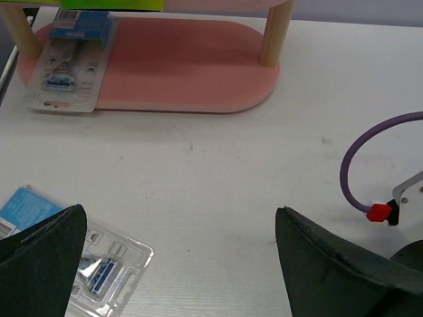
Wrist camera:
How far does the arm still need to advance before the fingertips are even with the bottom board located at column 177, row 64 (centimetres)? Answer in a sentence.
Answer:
The bottom board located at column 177, row 64 is 38.0 centimetres ahead.
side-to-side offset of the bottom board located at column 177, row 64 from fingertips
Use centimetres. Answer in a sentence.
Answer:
I'd say 2.4 centimetres to the left.
